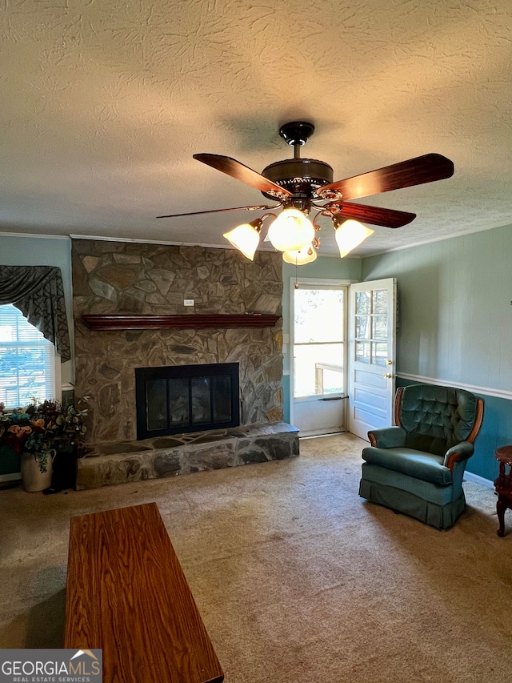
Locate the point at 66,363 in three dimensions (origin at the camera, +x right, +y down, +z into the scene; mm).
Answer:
(-1972, 225, 4066)

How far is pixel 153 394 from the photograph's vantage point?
437 centimetres

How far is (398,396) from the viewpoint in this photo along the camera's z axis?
150 inches

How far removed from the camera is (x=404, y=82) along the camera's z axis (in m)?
1.38

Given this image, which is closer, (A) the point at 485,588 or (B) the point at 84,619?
(B) the point at 84,619

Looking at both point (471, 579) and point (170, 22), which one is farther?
point (471, 579)

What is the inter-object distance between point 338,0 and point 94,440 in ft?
13.6

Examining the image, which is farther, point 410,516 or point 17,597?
point 410,516

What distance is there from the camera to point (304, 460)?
441cm

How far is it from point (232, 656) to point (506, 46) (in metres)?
2.65

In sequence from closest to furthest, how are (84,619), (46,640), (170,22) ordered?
(170,22) < (84,619) < (46,640)

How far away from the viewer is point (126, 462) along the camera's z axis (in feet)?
12.5

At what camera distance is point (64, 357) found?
400 centimetres

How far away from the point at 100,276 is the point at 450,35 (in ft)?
12.0

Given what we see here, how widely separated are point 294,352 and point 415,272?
70.2 inches

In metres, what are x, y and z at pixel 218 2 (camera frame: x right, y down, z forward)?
(-0.10, -0.88, 1.02)

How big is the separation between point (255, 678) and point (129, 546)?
85 centimetres

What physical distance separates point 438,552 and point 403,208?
2.48m

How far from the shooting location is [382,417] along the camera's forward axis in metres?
4.77

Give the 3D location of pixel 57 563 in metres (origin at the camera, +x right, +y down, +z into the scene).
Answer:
(-1.33, 1.48, 2.60)

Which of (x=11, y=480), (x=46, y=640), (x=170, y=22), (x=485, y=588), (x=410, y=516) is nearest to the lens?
(x=170, y=22)

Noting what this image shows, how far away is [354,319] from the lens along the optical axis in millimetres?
5246

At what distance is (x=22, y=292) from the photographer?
12.3 feet
